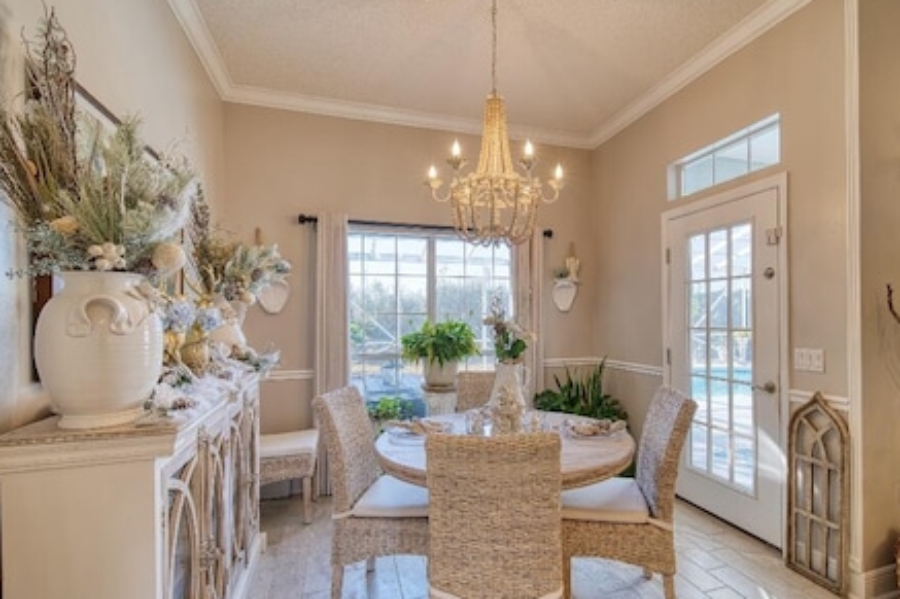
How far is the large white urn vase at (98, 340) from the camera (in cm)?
110.6
